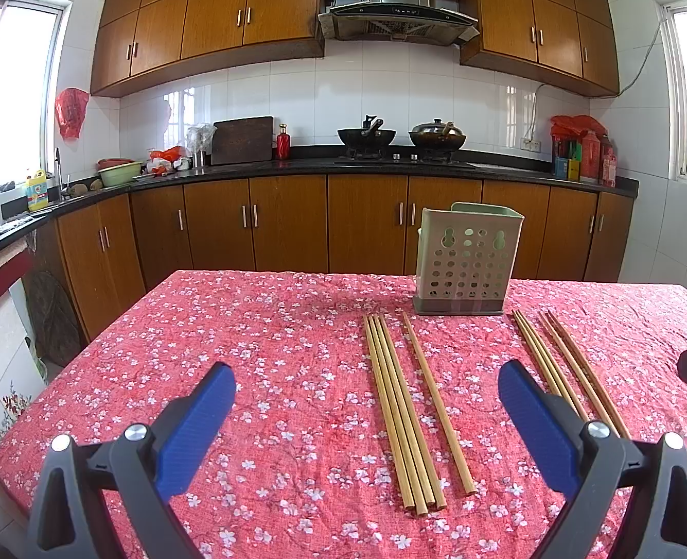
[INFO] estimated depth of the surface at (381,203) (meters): 1.44
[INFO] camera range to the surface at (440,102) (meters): 1.72
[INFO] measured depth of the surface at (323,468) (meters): 0.20
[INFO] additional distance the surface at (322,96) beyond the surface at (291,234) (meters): 0.23
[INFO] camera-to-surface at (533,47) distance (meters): 1.21
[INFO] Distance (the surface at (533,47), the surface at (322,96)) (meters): 1.35
